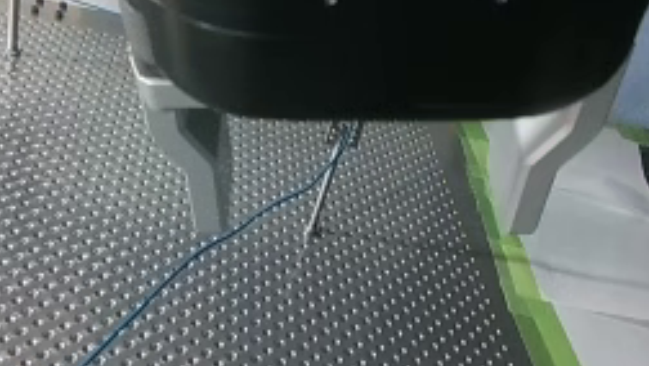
Where along the depth axis is the slim post at [315, 207], counting from the camera?
=> Approximately 759 mm
Give me the range from the camera to point [9, 225].
=> Approximately 668 mm
Please determine how far apart the slim post at [315, 207] and point [243, 106] are.
=> Approximately 660 mm
How far is point [351, 27] from where the picture was taken?
=> Approximately 89 mm
What's the range from the camera to point [441, 264]?
=> Approximately 791 mm
Depth to point [145, 150], please.
=> Approximately 812 mm
Estimate the distance from the camera to point [359, 81].
=> Approximately 95 mm
Let me know whether point [348, 220] is farther from the camera than 400 mm. True or false?
=> True
